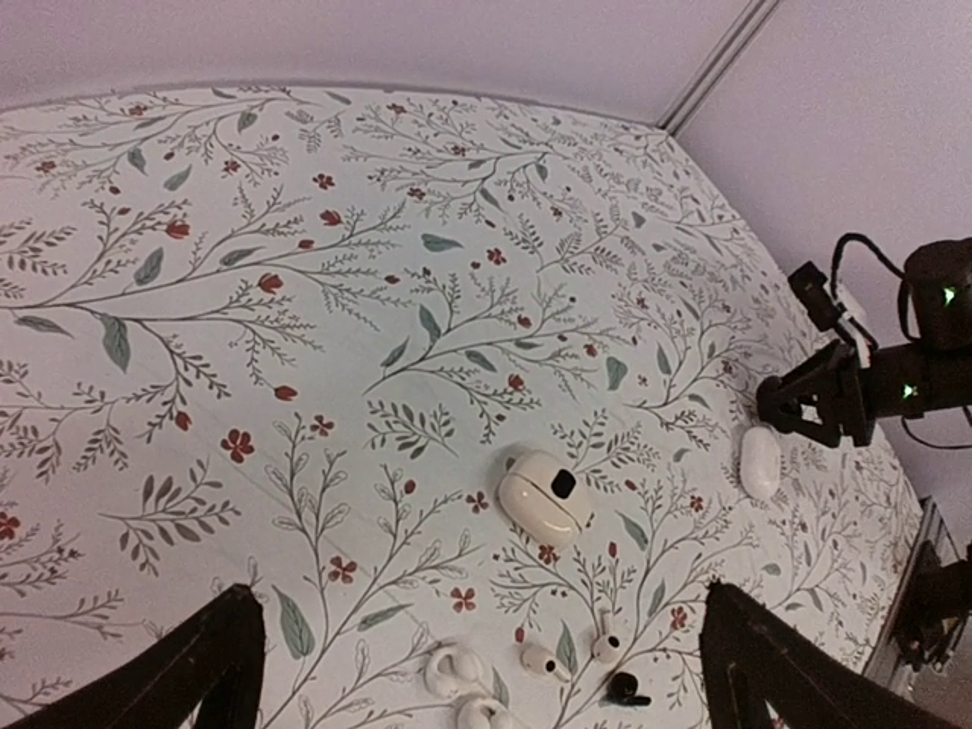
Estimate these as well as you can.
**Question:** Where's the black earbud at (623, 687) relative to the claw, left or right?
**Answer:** Easy: right.

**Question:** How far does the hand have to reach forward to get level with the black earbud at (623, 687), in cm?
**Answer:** Close to 7.5 cm.

